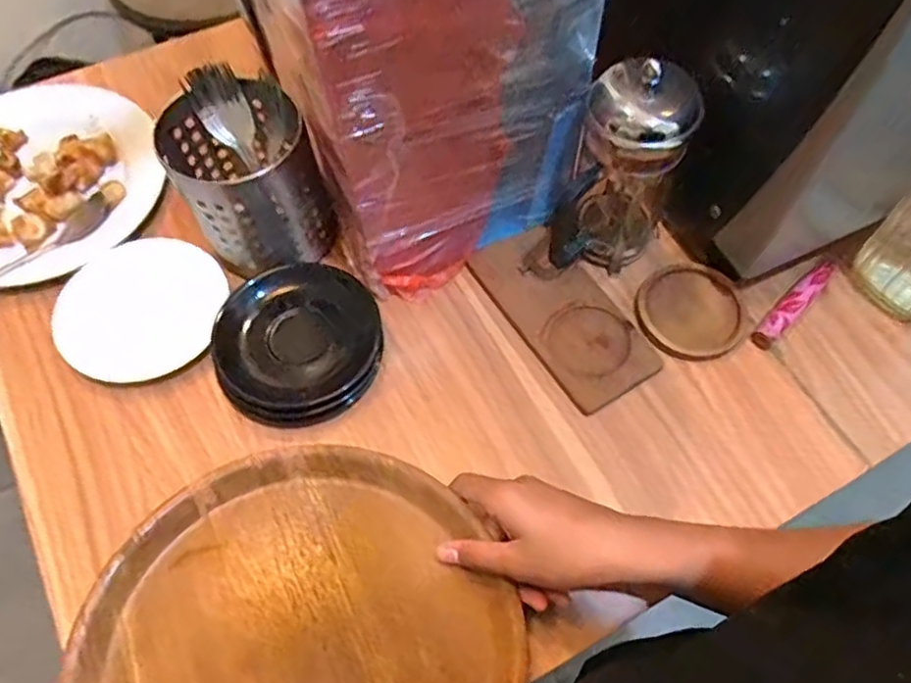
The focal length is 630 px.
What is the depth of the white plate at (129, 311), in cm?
57.4
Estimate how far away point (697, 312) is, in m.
0.587
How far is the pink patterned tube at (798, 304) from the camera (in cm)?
58.8
